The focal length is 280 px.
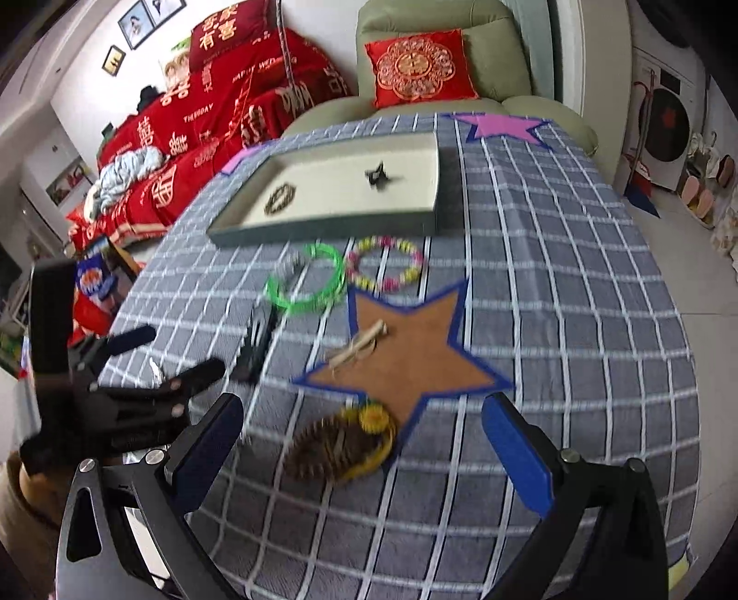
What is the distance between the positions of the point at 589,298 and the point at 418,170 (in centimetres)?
26.6

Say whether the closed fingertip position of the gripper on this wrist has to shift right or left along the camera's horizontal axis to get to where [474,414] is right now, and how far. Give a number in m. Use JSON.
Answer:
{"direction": "right", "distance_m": 0.075}

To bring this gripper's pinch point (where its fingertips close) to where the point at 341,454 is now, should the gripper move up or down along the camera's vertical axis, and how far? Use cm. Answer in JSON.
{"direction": "down", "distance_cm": 5.8}

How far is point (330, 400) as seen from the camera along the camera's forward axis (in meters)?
0.203

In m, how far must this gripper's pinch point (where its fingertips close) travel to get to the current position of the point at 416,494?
0.087

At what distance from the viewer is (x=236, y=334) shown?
26.1 cm

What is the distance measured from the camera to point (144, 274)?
0.396 metres

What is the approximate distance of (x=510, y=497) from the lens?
0.440 feet

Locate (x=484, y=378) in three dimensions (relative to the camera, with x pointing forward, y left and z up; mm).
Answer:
(183, -86, -44)

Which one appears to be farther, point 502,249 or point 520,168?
point 520,168

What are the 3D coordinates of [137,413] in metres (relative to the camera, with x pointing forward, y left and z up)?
(0.114, 0.124, -0.055)

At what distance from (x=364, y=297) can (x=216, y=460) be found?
0.618ft

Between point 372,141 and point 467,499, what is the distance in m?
0.455

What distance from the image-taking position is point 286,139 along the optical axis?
1.860 ft

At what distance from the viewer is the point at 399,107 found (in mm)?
843

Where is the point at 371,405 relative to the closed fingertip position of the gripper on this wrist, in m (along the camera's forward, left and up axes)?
(0.057, -0.006, -0.024)

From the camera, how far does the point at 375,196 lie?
12.73 inches

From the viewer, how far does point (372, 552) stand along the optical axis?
13.6 cm

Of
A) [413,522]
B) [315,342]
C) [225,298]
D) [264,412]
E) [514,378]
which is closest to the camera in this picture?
[413,522]

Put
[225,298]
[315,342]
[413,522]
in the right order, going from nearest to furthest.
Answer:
[413,522] < [315,342] < [225,298]

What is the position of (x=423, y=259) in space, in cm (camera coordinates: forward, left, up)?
(25.5, -5.8, 5.1)

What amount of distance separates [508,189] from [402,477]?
32.1 centimetres

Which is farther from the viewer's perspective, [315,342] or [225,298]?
[225,298]

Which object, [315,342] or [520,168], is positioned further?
[520,168]

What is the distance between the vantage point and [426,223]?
0.830ft

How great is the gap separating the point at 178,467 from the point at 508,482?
0.178 m

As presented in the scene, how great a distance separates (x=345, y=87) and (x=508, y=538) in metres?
1.904
